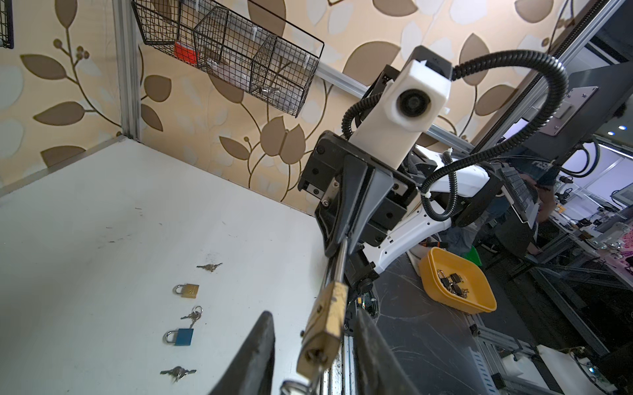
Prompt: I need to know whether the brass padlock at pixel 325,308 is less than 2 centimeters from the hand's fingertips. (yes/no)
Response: Yes.

